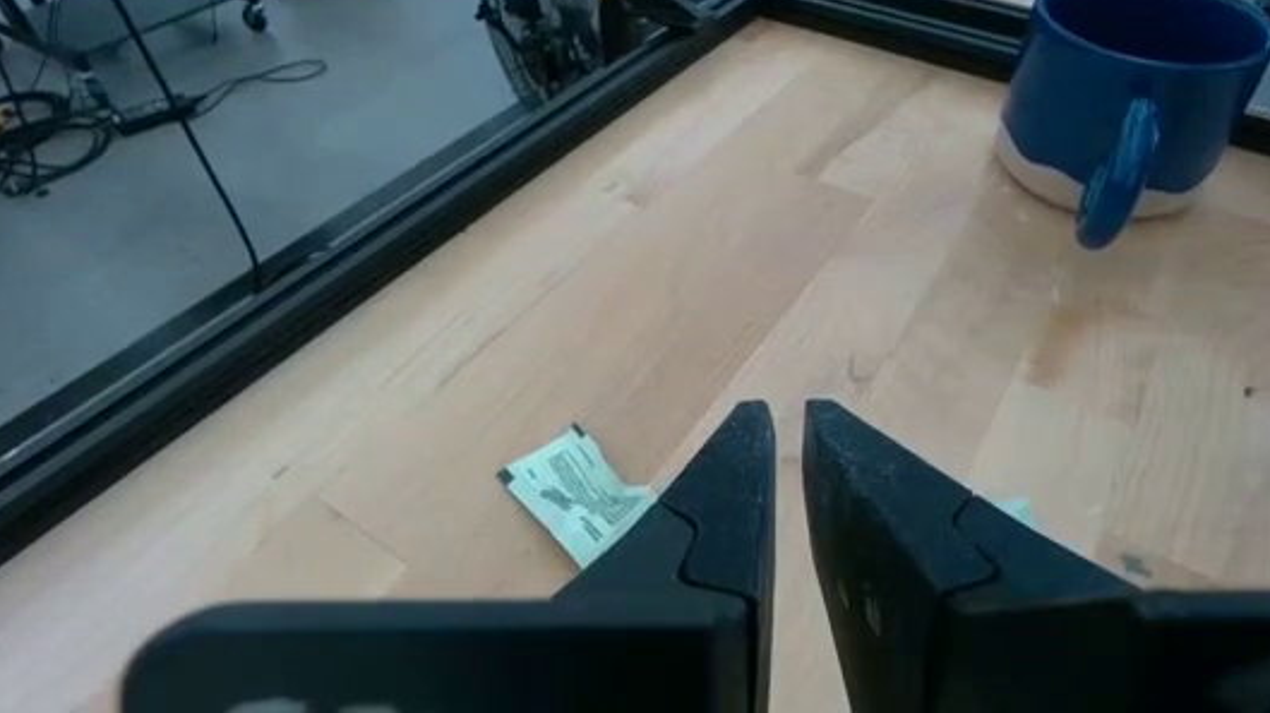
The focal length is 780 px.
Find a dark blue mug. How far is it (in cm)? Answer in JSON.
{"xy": [1129, 90], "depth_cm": 32.8}
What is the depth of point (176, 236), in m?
1.739
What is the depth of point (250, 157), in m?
1.969
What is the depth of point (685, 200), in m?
0.395
